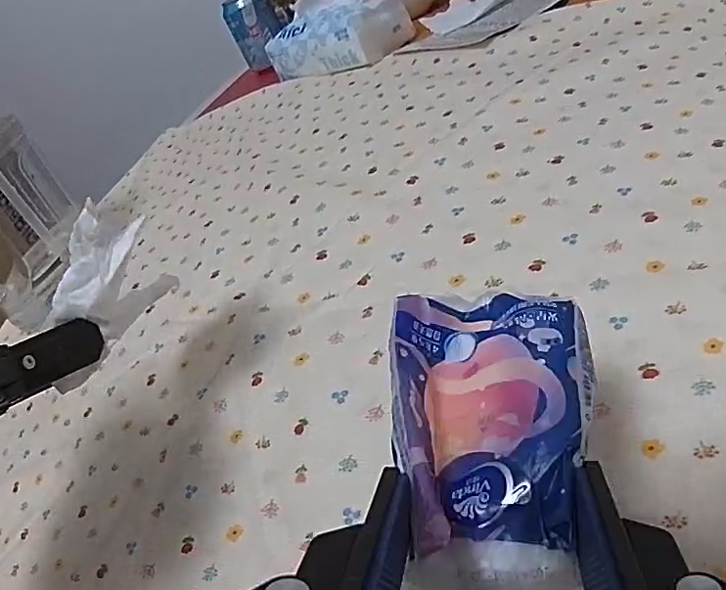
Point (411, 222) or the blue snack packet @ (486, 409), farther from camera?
Point (411, 222).
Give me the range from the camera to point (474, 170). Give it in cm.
34.3 centimetres.
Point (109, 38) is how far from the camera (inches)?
49.6 inches.
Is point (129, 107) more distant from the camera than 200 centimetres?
No.
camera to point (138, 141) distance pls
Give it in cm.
145.1 centimetres.
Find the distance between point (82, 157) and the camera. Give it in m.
1.574 metres.
